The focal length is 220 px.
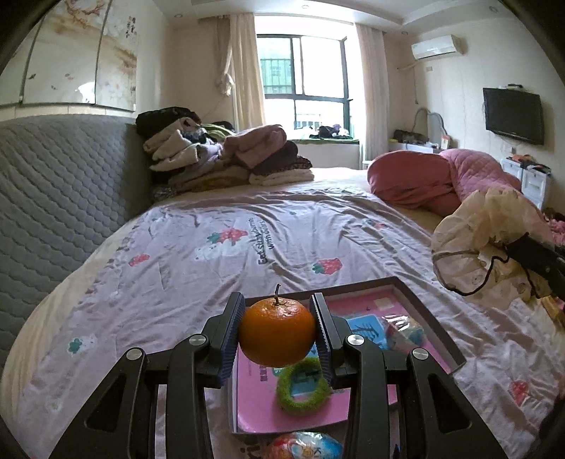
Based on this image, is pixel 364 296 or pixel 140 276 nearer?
pixel 364 296

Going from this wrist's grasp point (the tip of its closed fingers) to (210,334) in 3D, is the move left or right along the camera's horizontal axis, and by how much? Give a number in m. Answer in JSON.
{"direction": "left", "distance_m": 0.029}

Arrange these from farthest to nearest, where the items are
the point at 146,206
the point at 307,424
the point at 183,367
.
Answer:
the point at 146,206, the point at 307,424, the point at 183,367

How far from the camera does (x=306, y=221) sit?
68.0cm

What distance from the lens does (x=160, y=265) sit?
49.0 centimetres

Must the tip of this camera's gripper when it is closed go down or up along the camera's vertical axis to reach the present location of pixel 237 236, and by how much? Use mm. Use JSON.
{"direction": "up", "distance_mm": 51}

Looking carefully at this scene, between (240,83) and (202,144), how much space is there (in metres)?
1.59

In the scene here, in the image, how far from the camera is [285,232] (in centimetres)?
62.2

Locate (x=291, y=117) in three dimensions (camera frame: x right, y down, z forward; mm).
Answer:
(196, -2003, 3099)

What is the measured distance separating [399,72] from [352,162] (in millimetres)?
1784

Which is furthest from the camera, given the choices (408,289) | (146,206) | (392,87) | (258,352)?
(392,87)

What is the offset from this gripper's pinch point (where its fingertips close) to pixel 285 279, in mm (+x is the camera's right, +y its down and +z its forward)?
(14, 42, 315)

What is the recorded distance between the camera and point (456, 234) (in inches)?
4.71

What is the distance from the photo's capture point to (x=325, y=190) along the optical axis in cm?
102.0

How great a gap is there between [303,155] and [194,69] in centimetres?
191.7

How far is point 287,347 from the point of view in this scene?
0.282ft

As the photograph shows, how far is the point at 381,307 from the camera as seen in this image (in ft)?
1.13

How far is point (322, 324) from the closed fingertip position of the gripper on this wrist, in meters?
0.04

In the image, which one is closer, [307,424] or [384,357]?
[384,357]

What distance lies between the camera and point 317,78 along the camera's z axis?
2.82 m

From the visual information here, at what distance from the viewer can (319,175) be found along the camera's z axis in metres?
1.39

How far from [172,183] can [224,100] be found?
1.76 meters

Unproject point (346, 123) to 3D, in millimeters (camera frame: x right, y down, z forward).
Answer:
(1145, -2024, 3194)

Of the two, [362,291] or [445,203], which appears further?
[445,203]

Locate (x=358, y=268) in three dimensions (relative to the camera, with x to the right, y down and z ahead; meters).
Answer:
(0.176, 0.059, 0.461)

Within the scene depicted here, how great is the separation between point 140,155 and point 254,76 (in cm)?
184.9

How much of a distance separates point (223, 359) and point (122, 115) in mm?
1815
